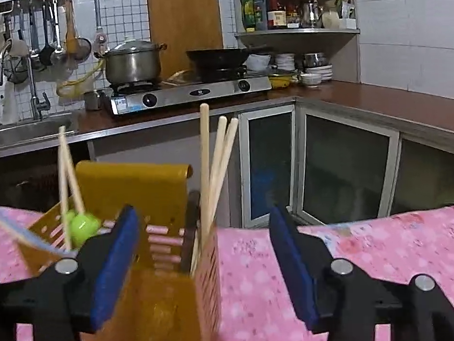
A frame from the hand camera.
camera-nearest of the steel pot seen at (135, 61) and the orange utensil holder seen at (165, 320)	the orange utensil holder
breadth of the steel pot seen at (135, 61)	9.4 inches
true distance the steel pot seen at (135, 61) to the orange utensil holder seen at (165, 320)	43.8 inches
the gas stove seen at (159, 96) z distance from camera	44.7 inches
